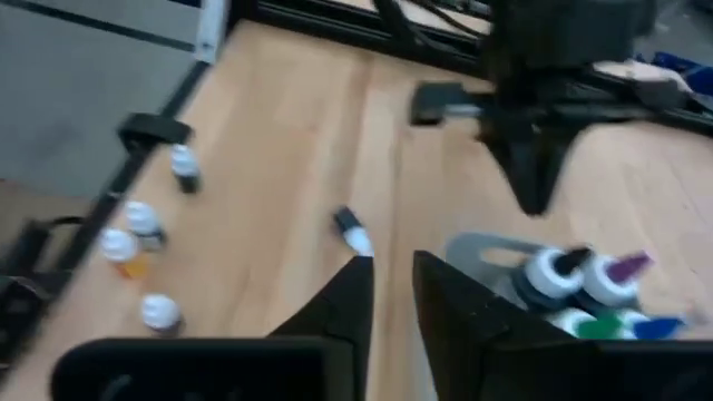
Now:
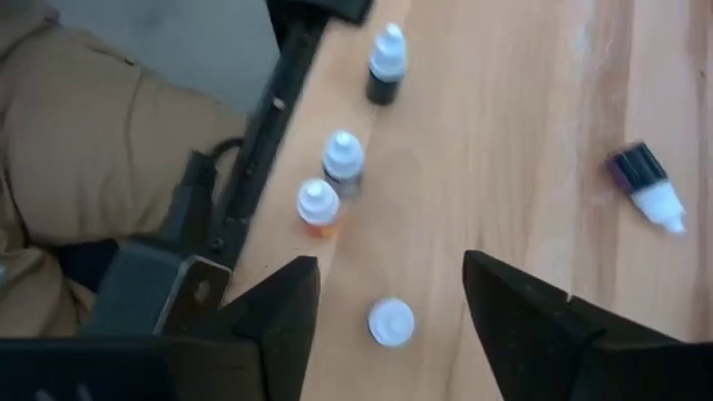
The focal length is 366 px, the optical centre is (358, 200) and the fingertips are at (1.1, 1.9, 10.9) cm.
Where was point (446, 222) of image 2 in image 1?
[225, 263]
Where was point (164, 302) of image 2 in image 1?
out of view
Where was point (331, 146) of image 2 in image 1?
[129, 210]
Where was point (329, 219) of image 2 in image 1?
[126, 257]
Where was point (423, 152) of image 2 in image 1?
[215, 221]
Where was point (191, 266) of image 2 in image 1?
[9, 285]
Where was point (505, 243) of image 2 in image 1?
[265, 272]
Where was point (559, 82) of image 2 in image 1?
[311, 175]
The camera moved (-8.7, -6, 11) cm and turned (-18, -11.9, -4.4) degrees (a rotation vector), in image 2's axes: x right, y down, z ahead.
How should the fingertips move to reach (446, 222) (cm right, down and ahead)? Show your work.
In image 1: (225, 263)
Lens distortion: small
With the camera's turn undone = (225, 263) rotated by (18, 11.9, 4.4) degrees = (307, 139)
Parallax in x = 307 − 446 = -139 px
Pixels from centre = 307 − 358 = -51 px
Depth = (focal length × move right − pixels from centre × move ahead) ÷ parallax = (366 × (-8.7) − (-51) × 11) ÷ (-139) = (-3184.2 − (-561)) ÷ (-139) = -2623.2 ÷ (-139) = 18.9 cm
Right of the camera = (x − centre x) × depth ÷ focal length = (446 − 358) × 18.9 ÷ 366 = 4.5 cm
Down from the camera = (y − centre y) × depth ÷ focal length = (222 − 200) × 18.9 ÷ 366 = 1.1 cm
Offset = (right, down, depth) − fingertips = (4.5, 1.1, 18.9) − (1.1, 1.9, 10.9) = (3.4, -0.8, 8.0) cm
Would the fingertips close on that exact spot? no
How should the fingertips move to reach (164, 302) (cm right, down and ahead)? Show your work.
In image 1: out of view, so can't triangulate
Estimated depth ≈ 11.9 cm
Right of the camera = (x − centre x) × depth ÷ focal length = (164 − 358) × 11.9 ÷ 366 = -6.3 cm
Down from the camera = (y − centre y) × depth ÷ focal length = (302 − 200) × 11.9 ÷ 366 = 3.3 cm
Offset = (right, down, depth) − fingertips = (-6.3, 3.3, 11.9) − (1.1, 1.9, 10.9) = (-7.4, 1.4, 1.0) cm
Would the fingertips close on that exact spot? no
